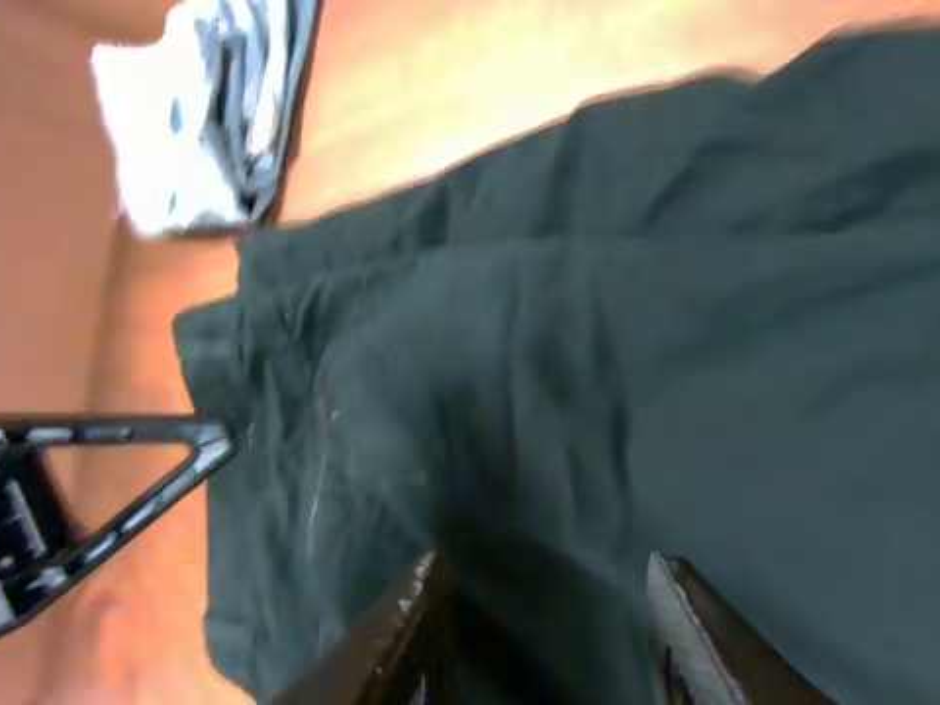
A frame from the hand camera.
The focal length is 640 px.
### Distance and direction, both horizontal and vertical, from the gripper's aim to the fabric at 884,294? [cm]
right by 8.6 centimeters, up by 1.4 centimeters

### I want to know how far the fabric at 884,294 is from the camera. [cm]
17.1 centimeters

